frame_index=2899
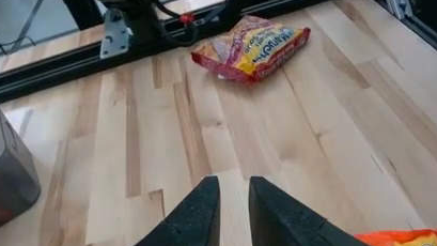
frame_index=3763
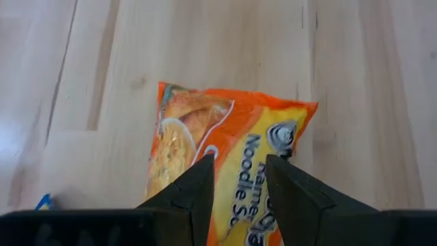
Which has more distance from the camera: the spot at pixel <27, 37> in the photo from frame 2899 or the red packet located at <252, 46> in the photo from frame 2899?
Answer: spot at pixel <27, 37> in the photo from frame 2899
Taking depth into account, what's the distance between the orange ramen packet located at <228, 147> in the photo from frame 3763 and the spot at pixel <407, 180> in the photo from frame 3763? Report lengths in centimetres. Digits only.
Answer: 13.7
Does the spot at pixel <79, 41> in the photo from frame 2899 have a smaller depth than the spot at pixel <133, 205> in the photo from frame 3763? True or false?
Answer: false
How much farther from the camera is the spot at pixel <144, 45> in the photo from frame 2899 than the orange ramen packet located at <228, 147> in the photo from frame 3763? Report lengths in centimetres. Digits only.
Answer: 43.8
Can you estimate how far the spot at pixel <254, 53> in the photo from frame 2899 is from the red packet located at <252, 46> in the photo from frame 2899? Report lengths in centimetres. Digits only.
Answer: 1.2
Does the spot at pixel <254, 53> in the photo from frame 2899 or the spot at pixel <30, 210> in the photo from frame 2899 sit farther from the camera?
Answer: spot at pixel <254, 53> in the photo from frame 2899
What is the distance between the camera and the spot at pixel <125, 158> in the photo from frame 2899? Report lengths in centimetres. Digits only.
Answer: 42.2
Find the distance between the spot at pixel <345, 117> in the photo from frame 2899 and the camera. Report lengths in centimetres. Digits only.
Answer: 39.1
